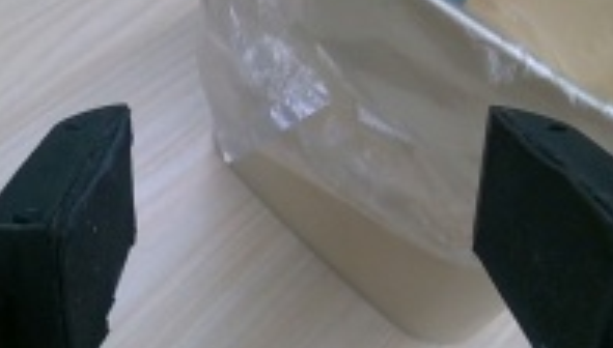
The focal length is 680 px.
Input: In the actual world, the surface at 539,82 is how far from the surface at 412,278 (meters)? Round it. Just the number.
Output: 0.10
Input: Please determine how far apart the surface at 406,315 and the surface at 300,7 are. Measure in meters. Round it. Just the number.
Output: 0.13
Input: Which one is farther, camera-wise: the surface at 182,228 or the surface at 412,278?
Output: surface at 182,228
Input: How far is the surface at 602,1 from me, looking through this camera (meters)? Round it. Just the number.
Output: 0.28
